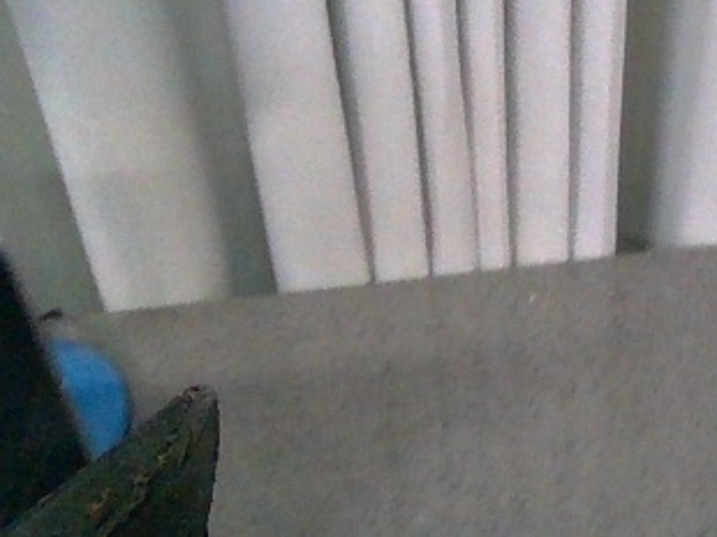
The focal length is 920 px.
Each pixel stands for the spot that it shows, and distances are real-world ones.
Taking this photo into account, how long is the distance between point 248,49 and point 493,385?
0.22 meters

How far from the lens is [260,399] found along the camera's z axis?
506mm

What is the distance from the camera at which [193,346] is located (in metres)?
0.55

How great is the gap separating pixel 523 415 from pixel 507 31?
201 mm

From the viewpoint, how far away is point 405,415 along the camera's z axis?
48.2 cm

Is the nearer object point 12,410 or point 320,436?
point 12,410

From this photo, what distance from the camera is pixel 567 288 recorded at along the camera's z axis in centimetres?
55.0

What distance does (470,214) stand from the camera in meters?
0.55

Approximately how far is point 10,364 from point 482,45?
0.29 metres

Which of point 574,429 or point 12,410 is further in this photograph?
point 574,429

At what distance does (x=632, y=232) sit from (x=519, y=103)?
0.15m

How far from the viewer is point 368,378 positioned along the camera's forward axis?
508 mm

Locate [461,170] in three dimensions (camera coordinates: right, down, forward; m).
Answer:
(0.059, -0.056, 0.525)

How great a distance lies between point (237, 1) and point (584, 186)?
223mm

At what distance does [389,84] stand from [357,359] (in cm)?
15.3

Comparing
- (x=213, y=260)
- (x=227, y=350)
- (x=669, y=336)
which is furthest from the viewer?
(x=213, y=260)

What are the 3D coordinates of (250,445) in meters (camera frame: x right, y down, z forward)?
(-0.052, 0.088, 0.479)

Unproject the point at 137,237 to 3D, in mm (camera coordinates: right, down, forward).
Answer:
(-124, -19, 551)

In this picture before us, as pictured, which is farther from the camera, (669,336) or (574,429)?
(669,336)

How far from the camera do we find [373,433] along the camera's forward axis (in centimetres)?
47.5

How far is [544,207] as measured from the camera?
544mm

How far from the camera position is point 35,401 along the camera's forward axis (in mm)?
288

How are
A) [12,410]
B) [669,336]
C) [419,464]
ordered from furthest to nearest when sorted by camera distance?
[669,336] → [419,464] → [12,410]
